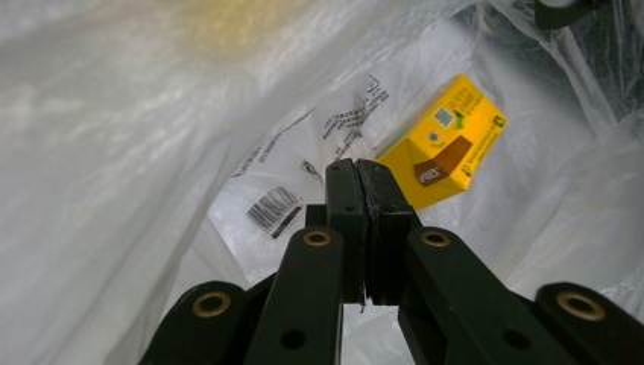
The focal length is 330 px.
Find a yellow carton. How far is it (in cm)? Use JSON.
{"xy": [444, 143], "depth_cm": 16.8}
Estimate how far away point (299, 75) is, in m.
0.240
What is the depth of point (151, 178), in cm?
22.6
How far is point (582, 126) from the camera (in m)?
0.370
